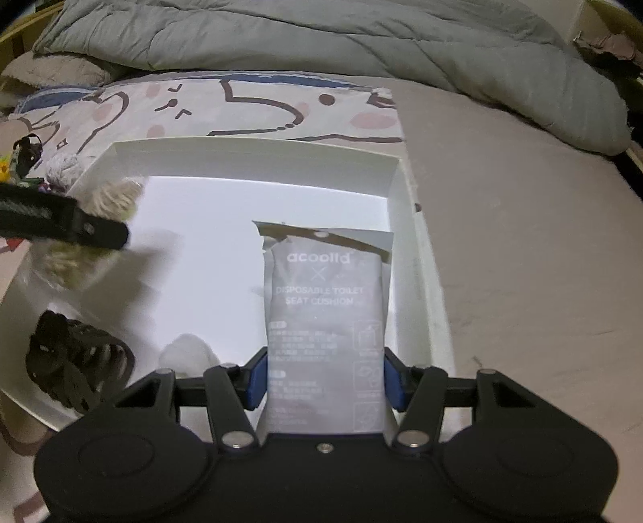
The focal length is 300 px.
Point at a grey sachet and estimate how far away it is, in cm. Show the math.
Pixel: (328, 322)
Edges: (267, 336), (383, 336)
Size in the image = 383 − 267 = 116 px
Actual size ≈ 4.9 cm
Depth = focal length × actual size / size in the image = 300 × 4.9 / 116 = 12.7 cm
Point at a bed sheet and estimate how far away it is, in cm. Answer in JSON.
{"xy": [502, 241], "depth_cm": 30.6}
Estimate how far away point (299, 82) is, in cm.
42.8
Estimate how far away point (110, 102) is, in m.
0.35
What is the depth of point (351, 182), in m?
0.28
